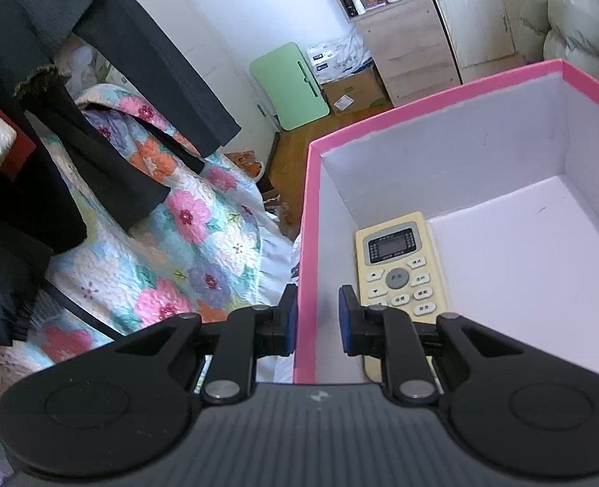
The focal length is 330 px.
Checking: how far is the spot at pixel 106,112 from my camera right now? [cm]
The depth is 74.3cm.

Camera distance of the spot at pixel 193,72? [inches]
Somewhere near 28.7in.

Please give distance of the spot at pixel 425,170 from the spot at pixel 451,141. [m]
Close to 0.032m.

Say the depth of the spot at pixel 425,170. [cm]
Maybe 23.6cm.

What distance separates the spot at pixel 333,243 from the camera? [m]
Estimated at 0.208m.

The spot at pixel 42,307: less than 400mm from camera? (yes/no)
no

